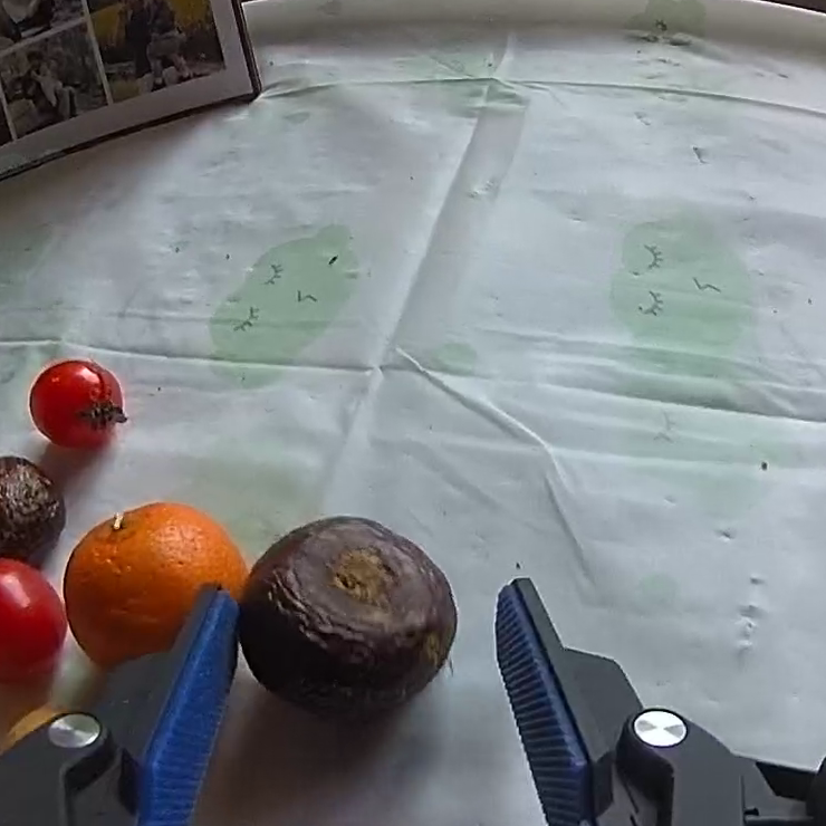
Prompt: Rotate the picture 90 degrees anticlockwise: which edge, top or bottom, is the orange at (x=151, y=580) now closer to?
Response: bottom

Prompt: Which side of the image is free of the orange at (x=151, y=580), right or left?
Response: right

